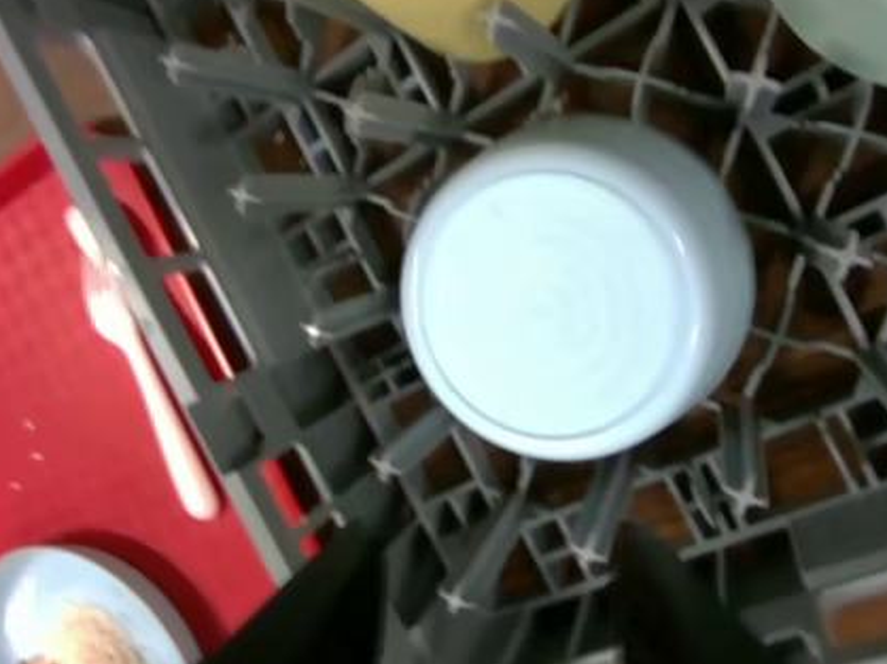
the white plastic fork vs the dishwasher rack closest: the dishwasher rack
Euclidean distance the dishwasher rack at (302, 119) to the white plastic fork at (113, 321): 159 millimetres
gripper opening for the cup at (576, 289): 109 millimetres
